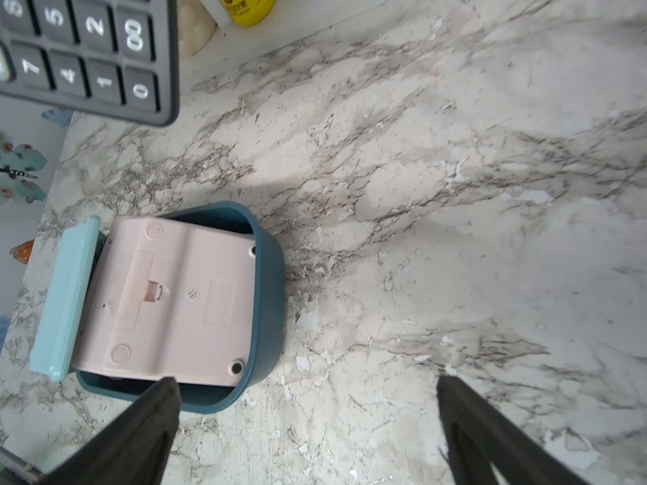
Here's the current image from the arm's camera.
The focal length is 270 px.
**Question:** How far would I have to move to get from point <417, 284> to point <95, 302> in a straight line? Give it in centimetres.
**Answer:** ~26.0 cm

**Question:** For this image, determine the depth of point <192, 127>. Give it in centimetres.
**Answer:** ~39.3 cm

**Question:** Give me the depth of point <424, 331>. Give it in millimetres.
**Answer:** ~221 mm

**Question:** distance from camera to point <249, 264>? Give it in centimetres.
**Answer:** ~23.7 cm

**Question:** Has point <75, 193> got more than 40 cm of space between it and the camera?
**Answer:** Yes

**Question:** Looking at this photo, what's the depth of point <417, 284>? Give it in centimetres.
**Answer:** ~23.1 cm

